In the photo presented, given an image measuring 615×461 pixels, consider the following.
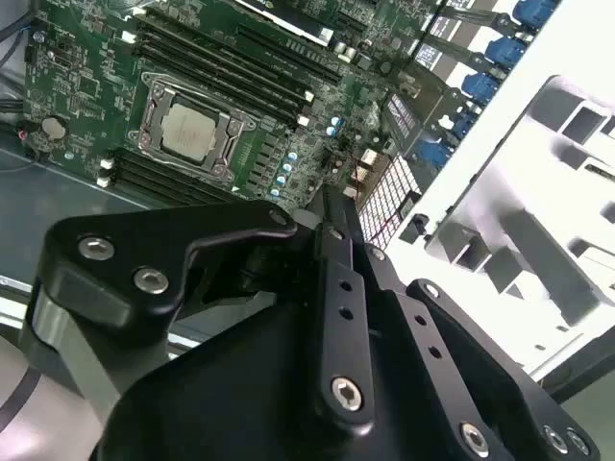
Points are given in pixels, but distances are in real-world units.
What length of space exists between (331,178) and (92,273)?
0.304m

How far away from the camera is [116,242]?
0.078m

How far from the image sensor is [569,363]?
67.67 inches

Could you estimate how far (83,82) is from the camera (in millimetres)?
322

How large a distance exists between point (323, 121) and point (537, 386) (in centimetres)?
27.7

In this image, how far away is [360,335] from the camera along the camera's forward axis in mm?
81

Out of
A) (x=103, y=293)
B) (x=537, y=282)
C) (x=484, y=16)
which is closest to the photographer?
(x=103, y=293)

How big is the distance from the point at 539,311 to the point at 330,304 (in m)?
0.483

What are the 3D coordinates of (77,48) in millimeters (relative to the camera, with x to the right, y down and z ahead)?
(-188, -147, 309)

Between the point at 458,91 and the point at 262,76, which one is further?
the point at 262,76

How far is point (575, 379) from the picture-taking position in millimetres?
1783

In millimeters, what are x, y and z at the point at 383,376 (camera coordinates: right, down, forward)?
(17, 32, 83)

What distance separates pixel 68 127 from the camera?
1.128 ft

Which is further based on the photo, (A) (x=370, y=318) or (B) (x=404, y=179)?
(B) (x=404, y=179)

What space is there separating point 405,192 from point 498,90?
0.099m

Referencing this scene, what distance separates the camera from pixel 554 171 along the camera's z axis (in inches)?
14.26

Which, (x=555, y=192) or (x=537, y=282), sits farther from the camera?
(x=537, y=282)

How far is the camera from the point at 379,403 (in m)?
0.075

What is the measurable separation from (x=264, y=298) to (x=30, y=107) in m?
0.345

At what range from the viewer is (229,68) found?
1.022ft

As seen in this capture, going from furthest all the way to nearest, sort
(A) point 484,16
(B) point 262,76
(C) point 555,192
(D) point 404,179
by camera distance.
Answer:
(C) point 555,192 > (B) point 262,76 > (D) point 404,179 > (A) point 484,16

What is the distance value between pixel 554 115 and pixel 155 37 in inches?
13.03

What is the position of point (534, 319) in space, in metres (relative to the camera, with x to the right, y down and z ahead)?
(0.287, 0.115, 0.474)
